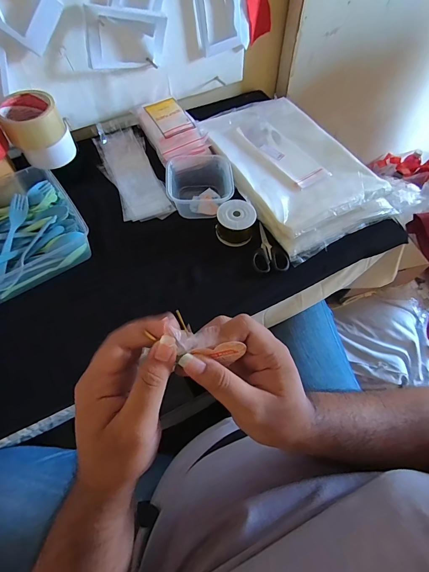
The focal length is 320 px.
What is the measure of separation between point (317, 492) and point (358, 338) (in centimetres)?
80.9

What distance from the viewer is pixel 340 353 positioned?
58.0 centimetres

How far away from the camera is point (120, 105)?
68.3cm

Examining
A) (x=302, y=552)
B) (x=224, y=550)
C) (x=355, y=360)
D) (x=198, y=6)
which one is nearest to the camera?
(x=302, y=552)

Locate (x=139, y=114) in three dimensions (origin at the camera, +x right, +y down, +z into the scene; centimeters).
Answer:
(-15.7, -36.0, 67.5)

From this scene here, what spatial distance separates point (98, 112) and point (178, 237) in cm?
33.6

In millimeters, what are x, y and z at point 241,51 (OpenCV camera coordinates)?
(61, -525, 720)

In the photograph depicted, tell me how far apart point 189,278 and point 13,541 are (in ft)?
1.325

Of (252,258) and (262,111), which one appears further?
(262,111)

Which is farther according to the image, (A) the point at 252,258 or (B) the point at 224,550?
(A) the point at 252,258

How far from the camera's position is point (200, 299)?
1.704 feet

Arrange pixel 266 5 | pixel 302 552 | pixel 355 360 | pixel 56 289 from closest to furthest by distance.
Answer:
pixel 302 552
pixel 56 289
pixel 266 5
pixel 355 360

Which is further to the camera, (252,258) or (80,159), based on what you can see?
(80,159)

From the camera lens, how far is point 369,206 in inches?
23.76

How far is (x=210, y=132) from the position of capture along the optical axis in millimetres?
662

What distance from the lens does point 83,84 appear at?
0.615m

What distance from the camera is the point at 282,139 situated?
2.239 ft

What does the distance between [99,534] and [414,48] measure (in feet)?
4.736

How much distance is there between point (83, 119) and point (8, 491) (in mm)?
660

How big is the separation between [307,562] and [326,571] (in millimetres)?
15

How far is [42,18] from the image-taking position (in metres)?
0.502

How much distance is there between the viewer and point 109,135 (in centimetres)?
66.4

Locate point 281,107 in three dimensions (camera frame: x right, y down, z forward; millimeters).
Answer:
(152, -407, 731)
